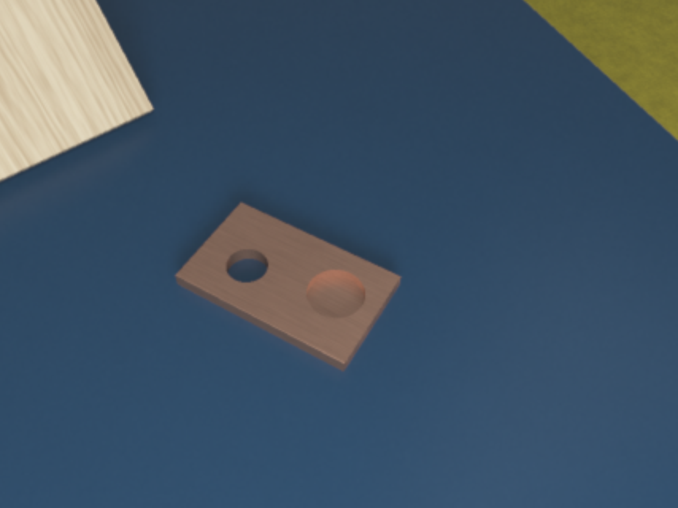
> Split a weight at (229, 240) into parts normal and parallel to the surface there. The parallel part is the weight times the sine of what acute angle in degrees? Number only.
0
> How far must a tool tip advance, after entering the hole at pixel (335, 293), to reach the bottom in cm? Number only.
0.7
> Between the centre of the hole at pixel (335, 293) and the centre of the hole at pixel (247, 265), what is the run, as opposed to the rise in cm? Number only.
6.3
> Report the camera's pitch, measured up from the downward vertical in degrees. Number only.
39
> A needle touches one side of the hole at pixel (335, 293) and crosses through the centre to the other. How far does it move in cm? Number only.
3.8
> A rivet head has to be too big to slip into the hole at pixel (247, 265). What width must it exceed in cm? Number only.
2.8
